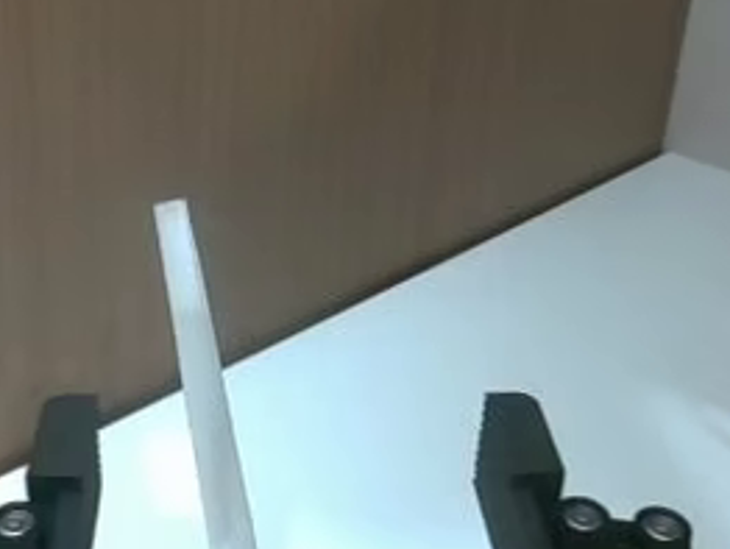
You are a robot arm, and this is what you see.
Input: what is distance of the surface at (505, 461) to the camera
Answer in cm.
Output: 18.0 centimeters
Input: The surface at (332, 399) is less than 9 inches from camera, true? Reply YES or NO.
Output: NO
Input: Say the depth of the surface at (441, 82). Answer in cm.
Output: 57.7 centimeters
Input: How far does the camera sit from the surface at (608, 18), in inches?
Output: 27.1 inches
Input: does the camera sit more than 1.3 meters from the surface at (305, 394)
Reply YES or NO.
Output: NO
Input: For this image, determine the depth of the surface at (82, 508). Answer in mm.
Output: 167 millimeters
